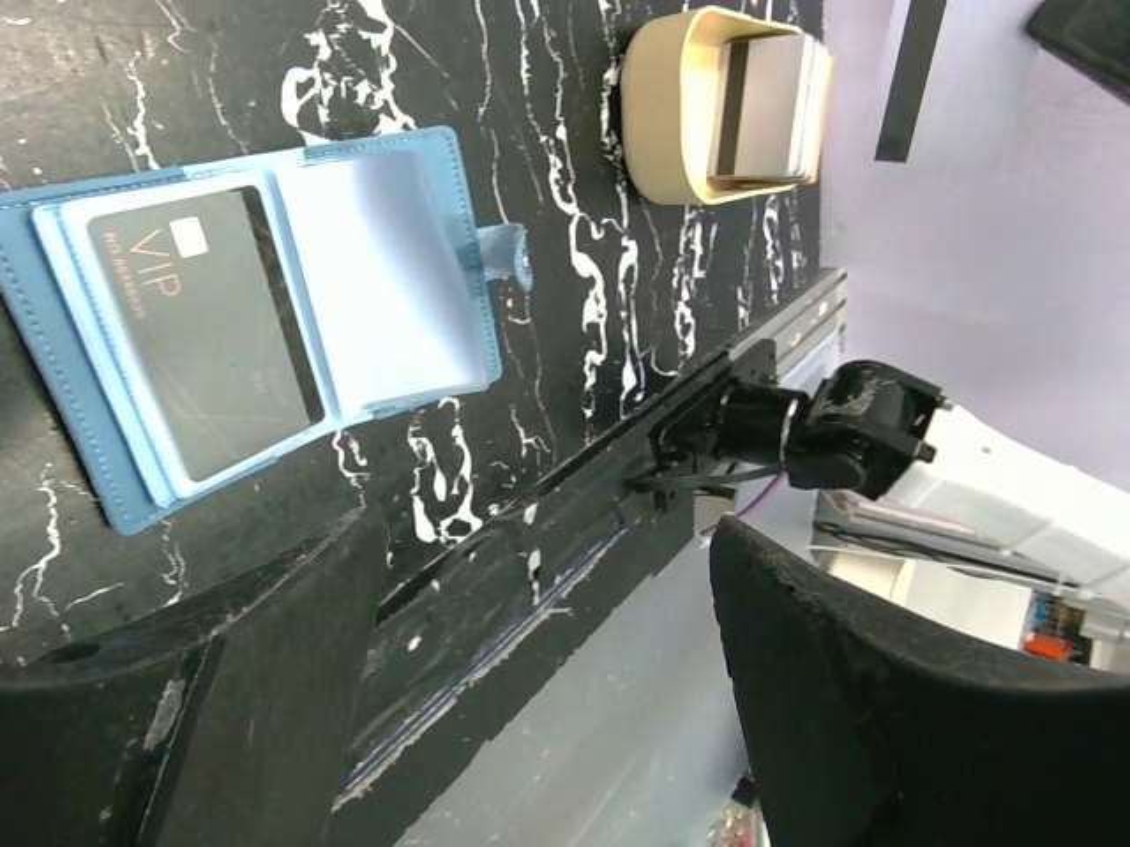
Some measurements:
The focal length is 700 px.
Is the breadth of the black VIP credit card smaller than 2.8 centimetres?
No
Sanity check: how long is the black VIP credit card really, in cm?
I'd guess 8.4 centimetres.
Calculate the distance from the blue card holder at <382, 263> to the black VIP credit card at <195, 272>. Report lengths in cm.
My estimate is 6.2 centimetres.
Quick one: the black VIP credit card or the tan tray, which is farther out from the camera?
It's the tan tray.
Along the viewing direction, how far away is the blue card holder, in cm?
That's 24.8 centimetres.
